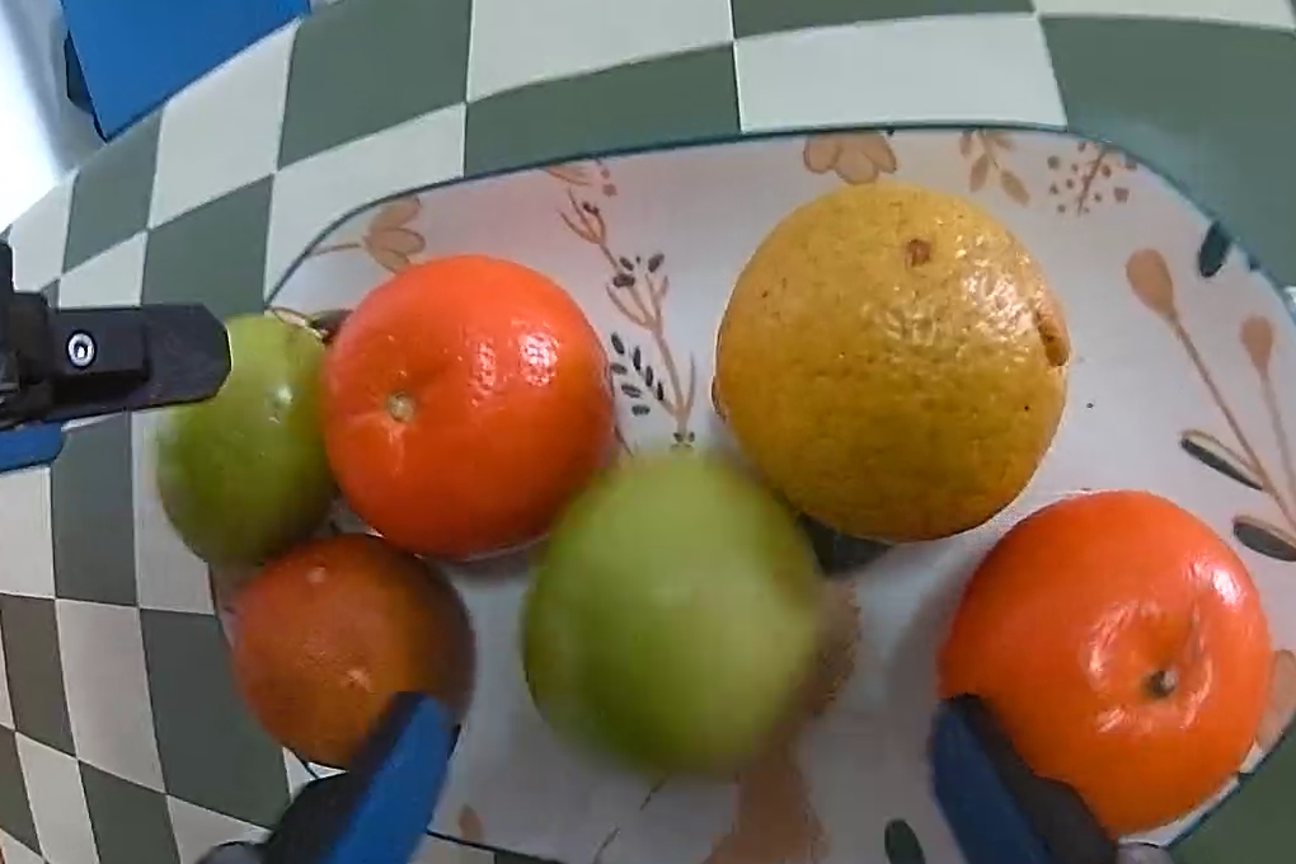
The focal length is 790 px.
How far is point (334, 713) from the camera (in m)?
0.146
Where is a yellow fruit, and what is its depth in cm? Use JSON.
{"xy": [892, 336], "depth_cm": 10.8}
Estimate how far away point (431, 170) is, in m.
0.207
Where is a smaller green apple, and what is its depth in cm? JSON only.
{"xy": [243, 474], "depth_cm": 15.6}
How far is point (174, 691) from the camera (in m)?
0.242
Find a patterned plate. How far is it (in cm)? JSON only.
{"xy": [1202, 399], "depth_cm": 13.7}
